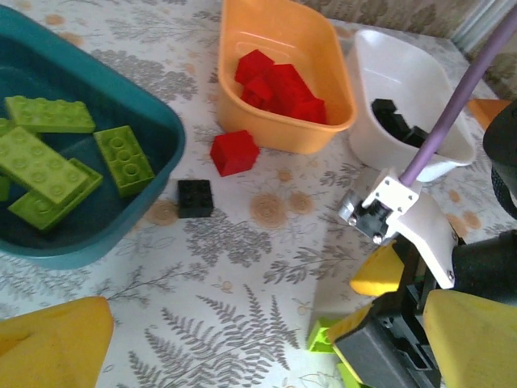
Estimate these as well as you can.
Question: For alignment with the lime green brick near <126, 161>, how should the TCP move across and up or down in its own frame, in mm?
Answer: To center the lime green brick near <126, 161> on the tool axis, the gripper moves 123 mm left and 24 mm down.

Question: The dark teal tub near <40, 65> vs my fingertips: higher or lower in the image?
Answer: In the image, the dark teal tub near <40, 65> appears higher than the fingertips.

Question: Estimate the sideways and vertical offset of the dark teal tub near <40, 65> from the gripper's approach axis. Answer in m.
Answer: In gripper coordinates, pointing the fingers straight at the dark teal tub near <40, 65> calls for a shift of 0.217 m left and 0.053 m up.

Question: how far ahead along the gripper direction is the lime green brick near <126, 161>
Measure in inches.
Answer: 7.7 in.

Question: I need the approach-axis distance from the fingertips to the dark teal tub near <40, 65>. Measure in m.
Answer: 0.257 m forward.

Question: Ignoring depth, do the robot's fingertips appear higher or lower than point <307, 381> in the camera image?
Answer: The robot's fingertips are higher in the camera image.

